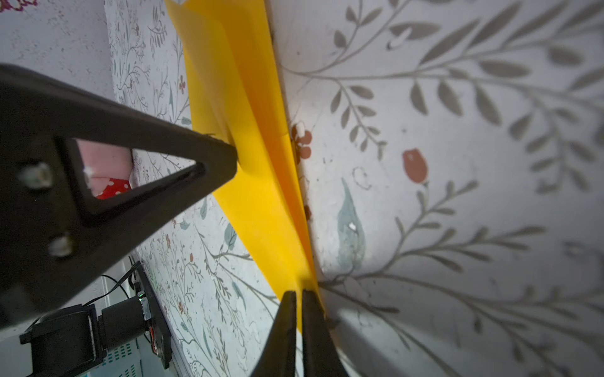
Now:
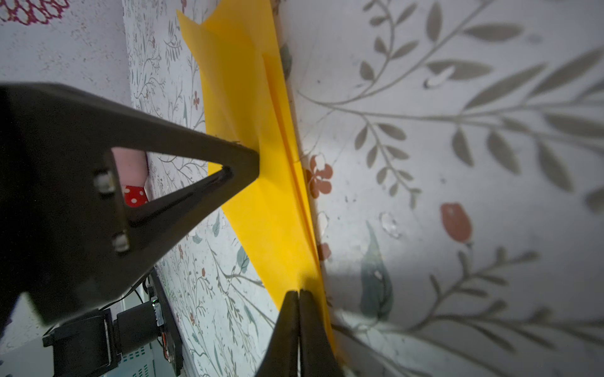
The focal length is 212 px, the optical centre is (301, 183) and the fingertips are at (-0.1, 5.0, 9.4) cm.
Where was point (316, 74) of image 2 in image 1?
[296, 46]
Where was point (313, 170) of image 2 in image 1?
[294, 138]
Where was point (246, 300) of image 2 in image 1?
[233, 277]
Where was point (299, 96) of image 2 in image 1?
[280, 69]
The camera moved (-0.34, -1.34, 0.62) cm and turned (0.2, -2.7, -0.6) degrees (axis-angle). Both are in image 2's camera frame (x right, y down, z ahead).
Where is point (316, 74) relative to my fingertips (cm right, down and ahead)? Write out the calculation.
Match in image 1: (296, 46)
Lens distortion: small, but non-square pixels can throw off triangulation
Estimated depth: about 8.1 cm
Right of the camera: about 0.6 cm
Down from the camera: about -3.9 cm
Offset = (right, down, depth) - fingertips = (0.6, -3.9, 8.1) - (-0.1, 5.0, 9.4) = (0.7, -8.9, -1.3) cm
If I closed now, would that point be between the fingertips? no
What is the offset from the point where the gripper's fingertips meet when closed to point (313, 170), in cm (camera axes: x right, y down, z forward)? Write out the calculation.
Match in image 1: (294, 138)
Lens distortion: small
Without the rotation = (294, 138) rotated by (-0.2, 2.7, 0.6) degrees = (304, 139)
Disparity in y = 139 - 170 = -31 px
Pixels from centre = 139 - 183 = -44 px
Depth = (focal length * move down - pixels from centre * move ahead) / disparity = (212 * (-1.34) - (-44) * 0.62) / (-31) = (-284.08 - (-27.28)) / (-31) = -256.8 / (-31) = 8.3 cm
Right of the camera = (x - centre x) * depth / focal length = (313 - 301) * 8.3 / 212 = 0.5 cm
Down from the camera = (y - centre y) * depth / focal length = (170 - 183) * 8.3 / 212 = -0.5 cm
Offset = (right, down, depth) - fingertips = (0.5, -0.5, 8.3) - (-0.1, 5.0, 9.4) = (0.6, -5.5, -1.1) cm
If I closed now, would that point be between the fingertips? no
